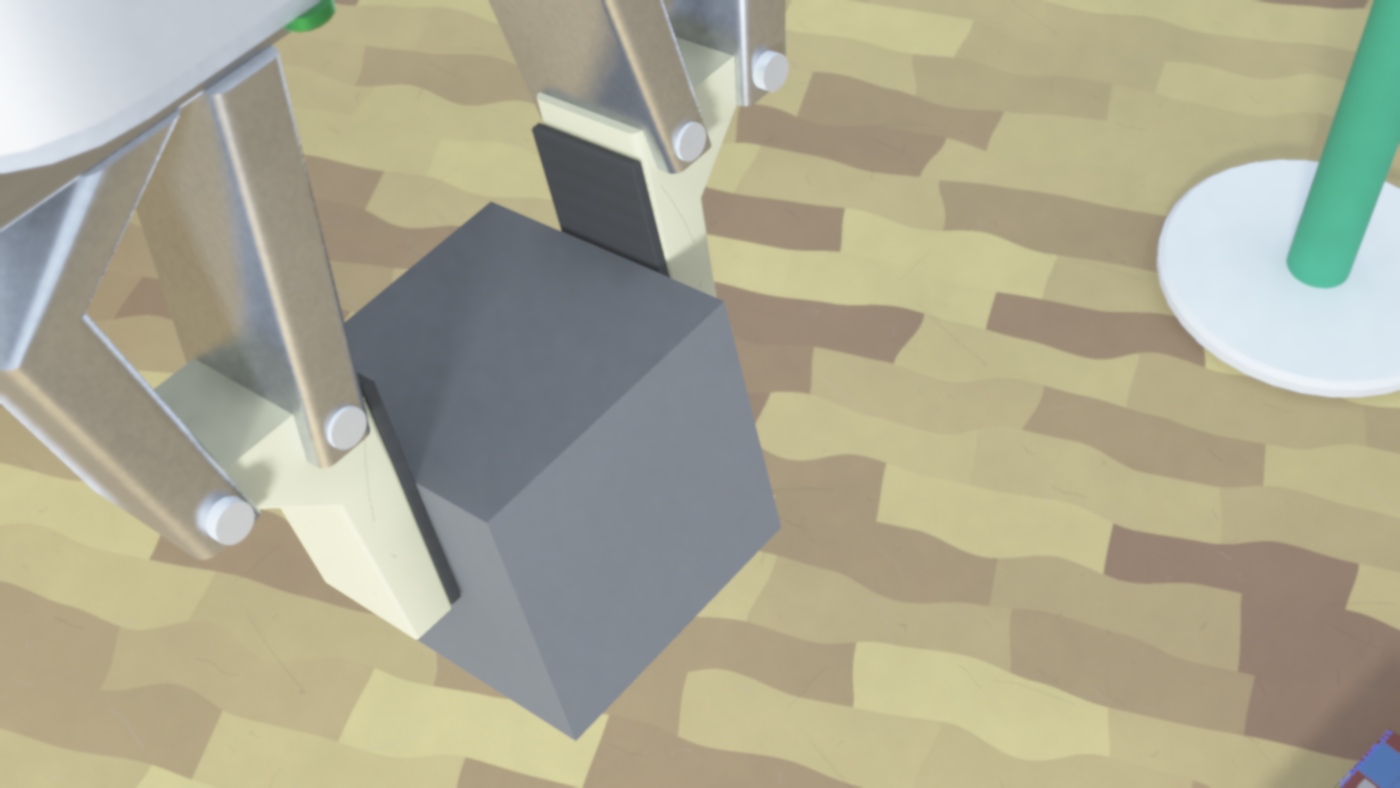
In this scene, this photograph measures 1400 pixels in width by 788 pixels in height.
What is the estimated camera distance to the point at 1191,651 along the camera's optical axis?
2.010 feet

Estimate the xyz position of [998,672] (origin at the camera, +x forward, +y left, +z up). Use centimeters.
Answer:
(60.8, -9.3, -8.7)

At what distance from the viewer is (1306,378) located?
67.4 centimetres

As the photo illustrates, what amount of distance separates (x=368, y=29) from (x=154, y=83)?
67.1 centimetres

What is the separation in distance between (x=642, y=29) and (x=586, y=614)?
2.61 inches

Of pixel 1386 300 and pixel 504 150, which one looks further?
pixel 504 150

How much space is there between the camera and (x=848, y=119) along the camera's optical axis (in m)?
0.768

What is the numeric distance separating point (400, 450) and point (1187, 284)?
539 mm

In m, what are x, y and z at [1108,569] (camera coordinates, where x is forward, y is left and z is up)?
(0.633, -0.133, -0.057)

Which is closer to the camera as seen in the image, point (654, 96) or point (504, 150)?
point (654, 96)

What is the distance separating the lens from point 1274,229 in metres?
0.719

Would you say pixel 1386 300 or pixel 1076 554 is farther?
pixel 1386 300

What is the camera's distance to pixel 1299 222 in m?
0.692

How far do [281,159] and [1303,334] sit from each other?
0.568 m

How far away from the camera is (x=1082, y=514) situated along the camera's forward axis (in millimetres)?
646

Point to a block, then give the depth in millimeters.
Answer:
[566, 454], 209 millimeters

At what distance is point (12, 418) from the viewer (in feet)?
2.208

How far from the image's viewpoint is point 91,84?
5.80 inches
